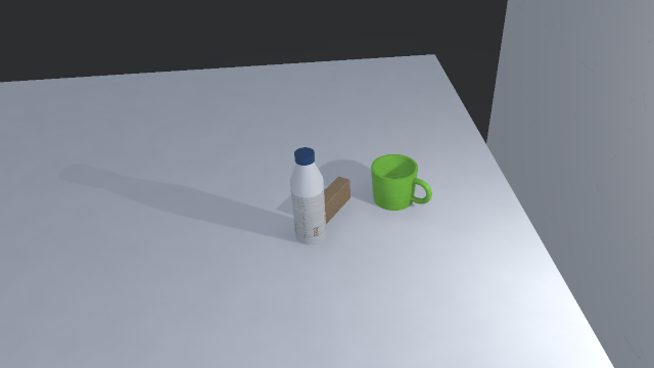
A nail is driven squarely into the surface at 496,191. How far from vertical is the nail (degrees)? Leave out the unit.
0
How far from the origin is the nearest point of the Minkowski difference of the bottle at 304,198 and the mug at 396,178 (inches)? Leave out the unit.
4.2
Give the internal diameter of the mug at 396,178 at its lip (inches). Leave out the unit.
2.8
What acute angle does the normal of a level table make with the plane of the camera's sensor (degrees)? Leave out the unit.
35
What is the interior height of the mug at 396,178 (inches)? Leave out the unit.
2.5
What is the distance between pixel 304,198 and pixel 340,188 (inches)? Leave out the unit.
4.8
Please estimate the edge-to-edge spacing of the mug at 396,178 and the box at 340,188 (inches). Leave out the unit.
1.5
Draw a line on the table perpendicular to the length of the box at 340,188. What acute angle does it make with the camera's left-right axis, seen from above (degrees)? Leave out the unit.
33
